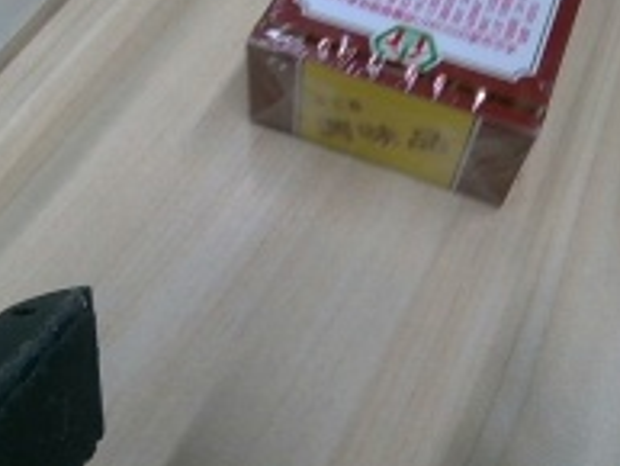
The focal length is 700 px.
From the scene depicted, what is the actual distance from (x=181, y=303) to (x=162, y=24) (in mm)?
76

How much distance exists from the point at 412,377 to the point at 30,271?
0.254 feet

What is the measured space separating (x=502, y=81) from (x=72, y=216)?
0.294 feet

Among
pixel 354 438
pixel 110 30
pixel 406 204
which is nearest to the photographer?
pixel 354 438

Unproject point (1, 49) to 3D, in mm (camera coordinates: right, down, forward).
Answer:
(-71, -42, 163)

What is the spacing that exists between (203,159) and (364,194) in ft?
0.117

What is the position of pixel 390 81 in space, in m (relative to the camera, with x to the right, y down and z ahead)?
(0.015, -0.028, 0.134)

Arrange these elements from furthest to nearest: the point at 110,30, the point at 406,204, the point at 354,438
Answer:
the point at 110,30, the point at 406,204, the point at 354,438

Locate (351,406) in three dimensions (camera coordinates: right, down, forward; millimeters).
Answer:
(8, 32, 125)

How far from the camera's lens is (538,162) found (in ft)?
0.510

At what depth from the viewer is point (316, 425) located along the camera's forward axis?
4.85 inches

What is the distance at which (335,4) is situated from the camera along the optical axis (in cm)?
14.2

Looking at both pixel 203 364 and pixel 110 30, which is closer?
pixel 203 364

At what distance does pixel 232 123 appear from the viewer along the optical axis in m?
0.158

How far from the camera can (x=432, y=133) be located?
139 millimetres

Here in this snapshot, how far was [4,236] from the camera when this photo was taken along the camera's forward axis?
0.464 feet

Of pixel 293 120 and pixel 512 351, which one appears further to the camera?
pixel 293 120

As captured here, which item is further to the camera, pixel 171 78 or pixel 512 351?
pixel 171 78

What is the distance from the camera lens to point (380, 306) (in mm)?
136

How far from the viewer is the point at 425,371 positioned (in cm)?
13.0

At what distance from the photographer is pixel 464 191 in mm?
149

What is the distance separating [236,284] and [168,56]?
63mm

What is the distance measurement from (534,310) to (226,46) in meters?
0.094
